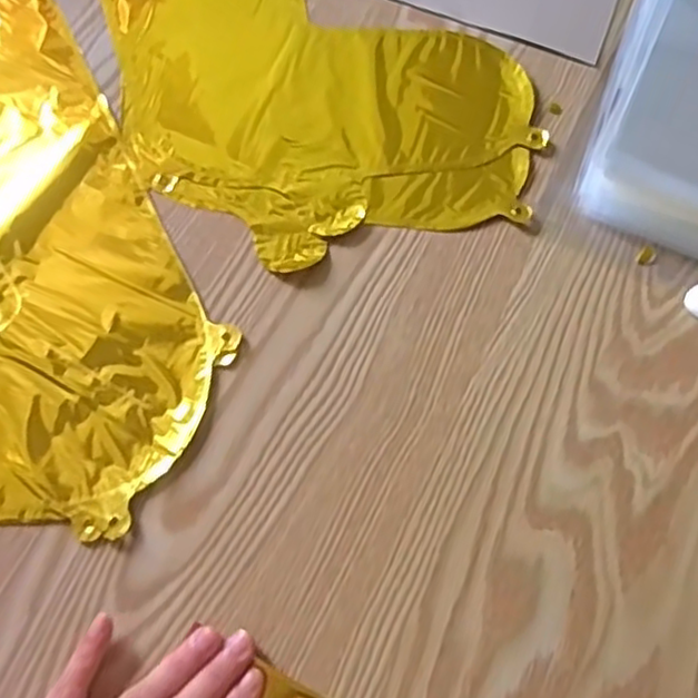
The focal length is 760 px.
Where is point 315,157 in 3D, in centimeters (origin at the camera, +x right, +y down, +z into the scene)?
(-2.1, -12.1, 46.6)

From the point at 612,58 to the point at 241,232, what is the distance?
0.28 metres

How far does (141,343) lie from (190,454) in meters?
0.07

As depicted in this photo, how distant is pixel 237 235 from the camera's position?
1.474 feet

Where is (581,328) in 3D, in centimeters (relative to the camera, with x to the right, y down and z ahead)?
(13.3, -1.3, 43.3)

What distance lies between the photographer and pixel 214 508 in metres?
0.40

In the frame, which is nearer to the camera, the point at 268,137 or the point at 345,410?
the point at 345,410

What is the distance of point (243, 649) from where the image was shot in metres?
0.37

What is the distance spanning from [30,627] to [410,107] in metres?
0.36

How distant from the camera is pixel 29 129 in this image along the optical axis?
0.48m

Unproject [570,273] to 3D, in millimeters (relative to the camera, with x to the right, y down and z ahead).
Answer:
(131, -46, 444)

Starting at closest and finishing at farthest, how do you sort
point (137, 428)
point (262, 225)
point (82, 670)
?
point (82, 670) → point (137, 428) → point (262, 225)

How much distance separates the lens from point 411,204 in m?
0.46

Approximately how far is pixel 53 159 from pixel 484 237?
0.898 feet

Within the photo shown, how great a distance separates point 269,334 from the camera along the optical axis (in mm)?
431

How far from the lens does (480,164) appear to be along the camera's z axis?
0.47m

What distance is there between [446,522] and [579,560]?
6.8cm

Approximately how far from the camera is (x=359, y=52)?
1.628 ft

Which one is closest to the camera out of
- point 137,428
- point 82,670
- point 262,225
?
point 82,670

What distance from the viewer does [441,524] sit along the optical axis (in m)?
0.40

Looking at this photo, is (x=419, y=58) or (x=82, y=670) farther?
(x=419, y=58)

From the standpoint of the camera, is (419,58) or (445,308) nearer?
(445,308)

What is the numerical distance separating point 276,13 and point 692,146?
0.29 meters
